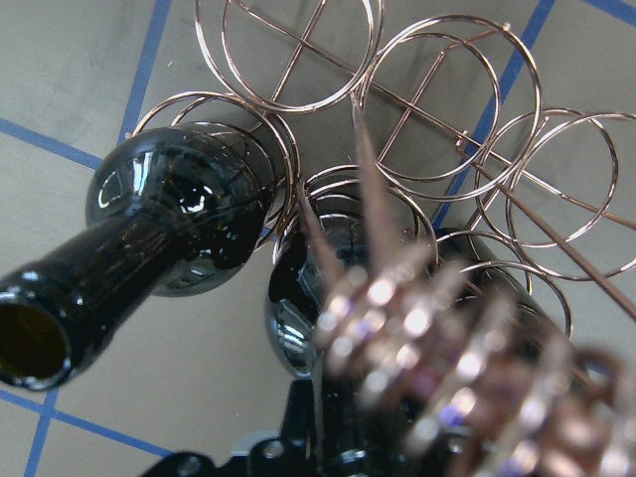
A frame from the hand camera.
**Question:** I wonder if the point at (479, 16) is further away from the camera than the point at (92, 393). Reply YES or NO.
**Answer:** NO

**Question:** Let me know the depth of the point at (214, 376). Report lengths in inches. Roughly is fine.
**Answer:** 16 inches

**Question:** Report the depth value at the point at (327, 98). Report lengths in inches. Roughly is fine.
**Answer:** 12 inches

